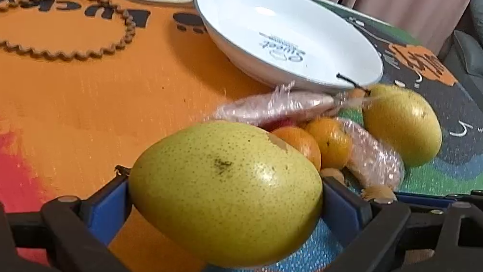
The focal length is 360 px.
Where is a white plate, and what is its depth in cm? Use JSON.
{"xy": [277, 34], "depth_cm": 40.4}
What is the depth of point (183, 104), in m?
0.271
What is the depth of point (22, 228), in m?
0.084
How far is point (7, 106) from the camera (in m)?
0.211
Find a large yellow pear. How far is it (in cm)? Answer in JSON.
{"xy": [229, 191], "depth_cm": 11.7}
